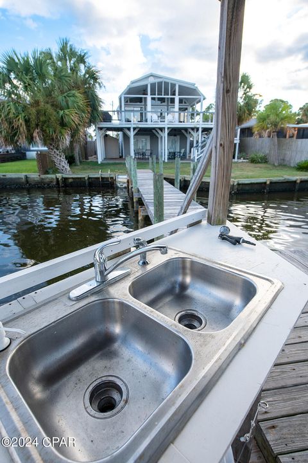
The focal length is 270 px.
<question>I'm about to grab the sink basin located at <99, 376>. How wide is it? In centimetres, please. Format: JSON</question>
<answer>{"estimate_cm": 37.3}</answer>
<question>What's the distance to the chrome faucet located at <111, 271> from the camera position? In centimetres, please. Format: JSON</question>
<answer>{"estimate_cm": 65.4}</answer>
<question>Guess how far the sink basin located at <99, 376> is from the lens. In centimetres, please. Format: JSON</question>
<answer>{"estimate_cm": 61.9}</answer>
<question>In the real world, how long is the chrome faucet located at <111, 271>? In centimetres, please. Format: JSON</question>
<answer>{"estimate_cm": 25.3}</answer>
